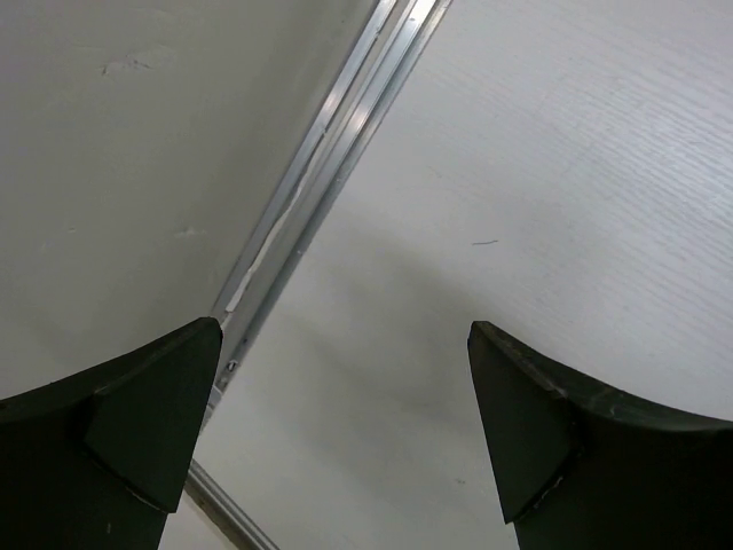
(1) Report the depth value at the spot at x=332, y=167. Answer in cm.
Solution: 27.2
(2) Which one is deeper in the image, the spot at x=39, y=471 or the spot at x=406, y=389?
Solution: spot at x=406, y=389
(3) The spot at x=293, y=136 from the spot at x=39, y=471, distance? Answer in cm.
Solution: 24.8
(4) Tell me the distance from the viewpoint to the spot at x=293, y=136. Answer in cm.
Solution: 28.5
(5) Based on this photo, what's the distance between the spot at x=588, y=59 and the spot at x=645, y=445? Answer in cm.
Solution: 21.2
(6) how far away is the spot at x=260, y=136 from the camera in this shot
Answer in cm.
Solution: 27.8
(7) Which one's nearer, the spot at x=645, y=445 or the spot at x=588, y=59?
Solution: spot at x=645, y=445
